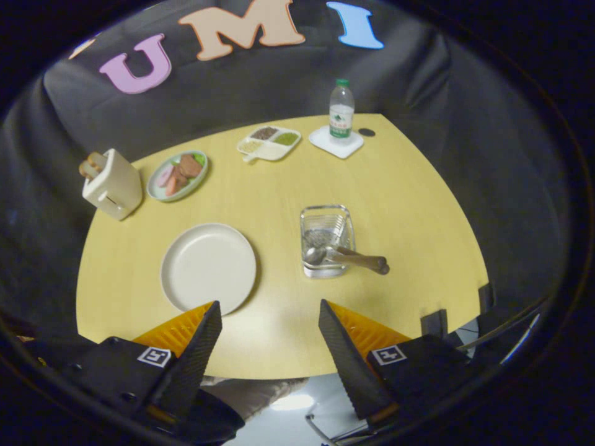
Query: How much distance separates the camera from the round cream plate at (208, 267)? Reply in plain English.
Result: I'd say 36.4 centimeters.
Query: How much is the distance from the round cream plate at (208, 267) to the yellow table at (418, 204)? Reply in plain English.
Result: Straight line: 48.7 centimeters.
Query: What is the Euclidean distance between point (194, 329) and the divided dish at (269, 143)? Reply in plain English.
Result: Straight line: 59.1 centimeters.
Query: Please tell me the depth of the yellow table at (418, 204) as seen from the camera. Reply in plain English.
Result: It's roughly 41.6 centimeters from the lens.
Query: what depth is point (183, 273) at
Reply in plain English.
Result: Looks like 35.6 centimeters.
Query: How far away does the cream toaster at (113, 183) sit from the point where this was shot? Reply in plain English.
Result: 37.4 centimeters from the camera.
Query: How far does point (194, 329) lie from the point of view of this shot? Reply in plain English.
Result: 9.1 centimeters from the camera.
Query: depth from camera for the divided dish at (269, 143)
Reply in plain English.
Result: 56.9 centimeters or so.
